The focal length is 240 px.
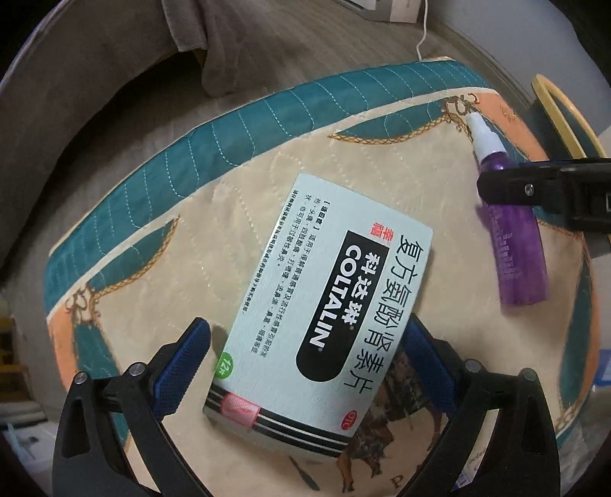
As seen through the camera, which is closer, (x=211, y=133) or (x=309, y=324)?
(x=309, y=324)

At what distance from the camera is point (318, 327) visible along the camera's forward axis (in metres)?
0.092

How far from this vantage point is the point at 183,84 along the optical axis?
470mm

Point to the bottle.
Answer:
[516, 249]

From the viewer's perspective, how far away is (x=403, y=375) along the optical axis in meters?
0.104

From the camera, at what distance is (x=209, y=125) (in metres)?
0.129

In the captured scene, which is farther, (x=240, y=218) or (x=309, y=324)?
(x=240, y=218)

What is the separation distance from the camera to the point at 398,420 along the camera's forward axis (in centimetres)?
9.9

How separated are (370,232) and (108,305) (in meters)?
0.169

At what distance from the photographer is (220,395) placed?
0.088 meters

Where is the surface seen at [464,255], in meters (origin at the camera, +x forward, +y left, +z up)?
(0.112, -0.090, -0.002)

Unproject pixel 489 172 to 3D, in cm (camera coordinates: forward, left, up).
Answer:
(9.1, -9.7, 4.3)

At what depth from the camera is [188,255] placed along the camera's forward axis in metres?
0.120

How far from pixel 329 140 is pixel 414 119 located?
2.40 inches

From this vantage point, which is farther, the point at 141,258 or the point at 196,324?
the point at 141,258

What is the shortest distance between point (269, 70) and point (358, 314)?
0.608 metres

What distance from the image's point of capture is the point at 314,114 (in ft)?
0.409

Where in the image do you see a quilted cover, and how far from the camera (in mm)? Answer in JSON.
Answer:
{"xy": [183, 237], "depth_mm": 121}

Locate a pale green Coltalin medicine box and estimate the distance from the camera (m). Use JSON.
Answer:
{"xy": [325, 306], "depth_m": 0.093}
